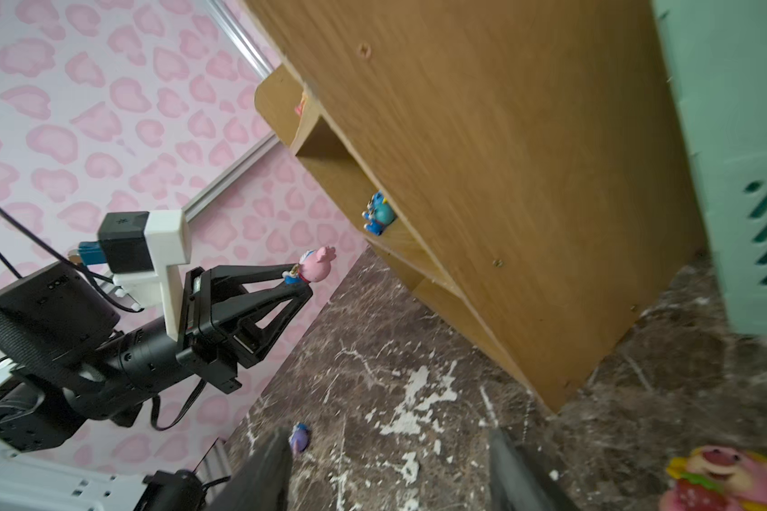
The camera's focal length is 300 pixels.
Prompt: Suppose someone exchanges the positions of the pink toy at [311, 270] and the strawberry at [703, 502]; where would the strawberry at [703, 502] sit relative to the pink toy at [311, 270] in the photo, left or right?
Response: left

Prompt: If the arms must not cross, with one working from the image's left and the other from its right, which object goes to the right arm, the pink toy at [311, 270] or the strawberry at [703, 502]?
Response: the strawberry

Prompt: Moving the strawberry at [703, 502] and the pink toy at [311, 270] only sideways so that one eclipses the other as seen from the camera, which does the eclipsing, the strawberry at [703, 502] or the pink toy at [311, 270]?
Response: the strawberry

